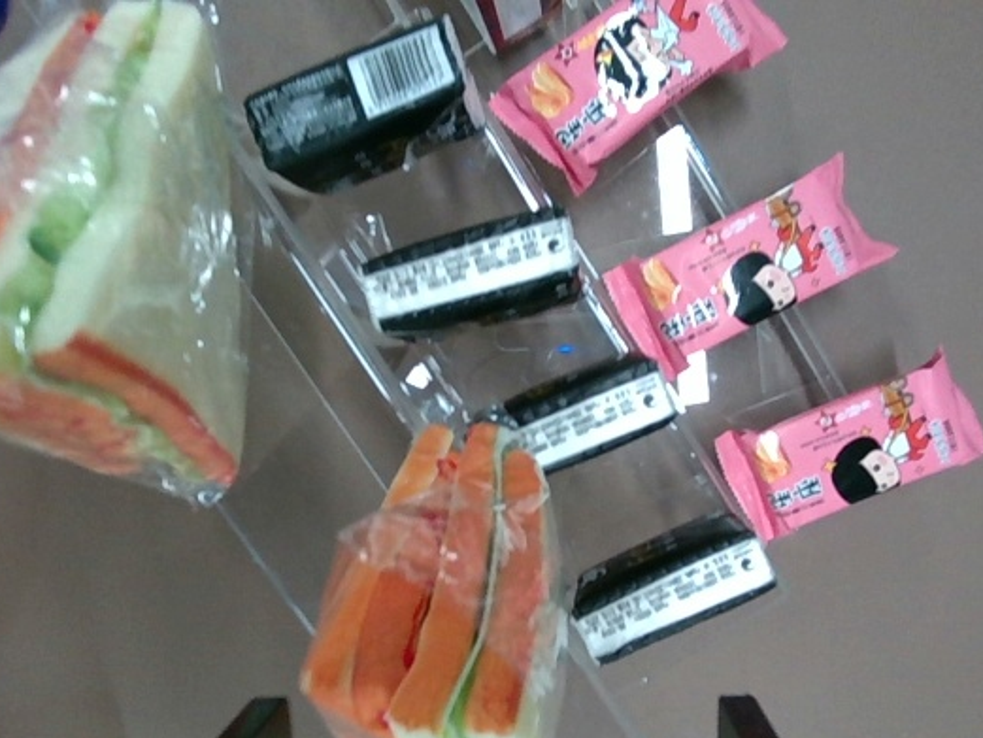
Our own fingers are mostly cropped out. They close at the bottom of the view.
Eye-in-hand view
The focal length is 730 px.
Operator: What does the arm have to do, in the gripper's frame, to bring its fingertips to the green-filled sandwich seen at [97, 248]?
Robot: 91 millimetres to the left, 97 millimetres up, 15 millimetres forward
